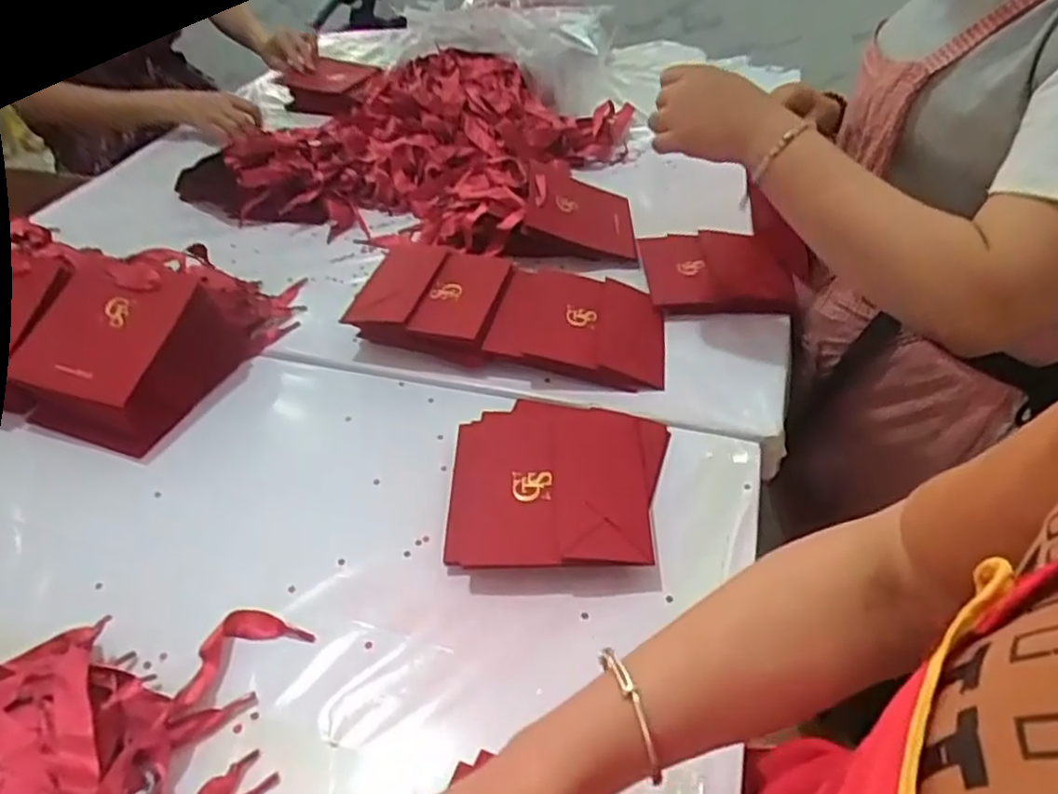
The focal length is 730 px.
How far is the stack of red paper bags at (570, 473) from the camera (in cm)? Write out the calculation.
Endpoints: (451, 483), (656, 483)
True size: about 16.5 cm
Size in the image = 656 - 451 = 205 px
Depth = focal length * true size / size in the image = 730 * 16.5 / 205 = 58.8 cm
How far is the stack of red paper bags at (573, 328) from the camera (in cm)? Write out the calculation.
Endpoints: (498, 304), (665, 347)
True size: about 16.9 cm
Size in the image = sqrt((665 - 498)^2 + (347 - 304)^2) = 172 px
Depth = focal length * true size / size in the image = 730 * 16.9 / 172 = 71.7 cm
